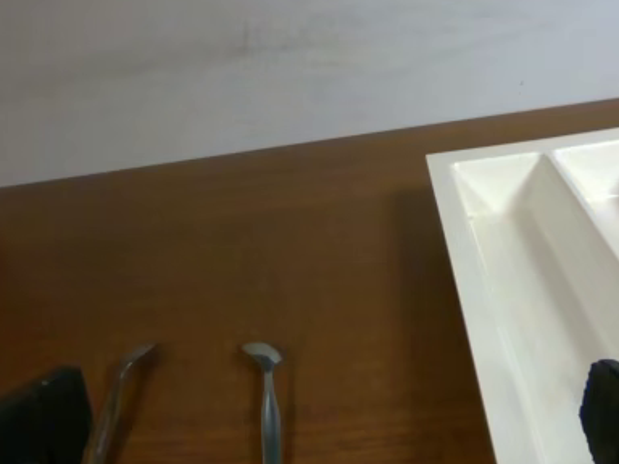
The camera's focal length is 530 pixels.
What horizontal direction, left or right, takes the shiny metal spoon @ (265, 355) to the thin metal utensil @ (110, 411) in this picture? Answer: left
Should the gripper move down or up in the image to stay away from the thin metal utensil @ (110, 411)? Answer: up
